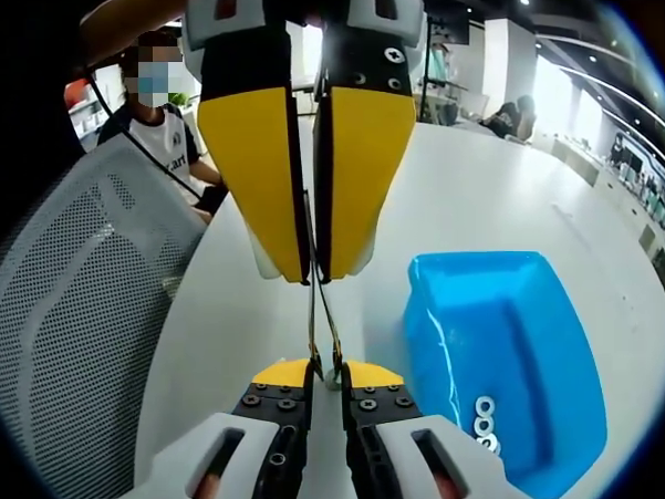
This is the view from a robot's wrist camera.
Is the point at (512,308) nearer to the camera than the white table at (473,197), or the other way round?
The point at (512,308).
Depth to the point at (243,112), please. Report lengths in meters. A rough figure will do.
0.04 meters.
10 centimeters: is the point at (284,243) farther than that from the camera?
Nope.
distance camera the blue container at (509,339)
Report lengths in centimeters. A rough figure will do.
13 centimeters.
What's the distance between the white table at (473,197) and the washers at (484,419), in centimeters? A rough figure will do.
28 centimeters.
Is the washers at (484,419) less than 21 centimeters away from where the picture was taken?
Yep.
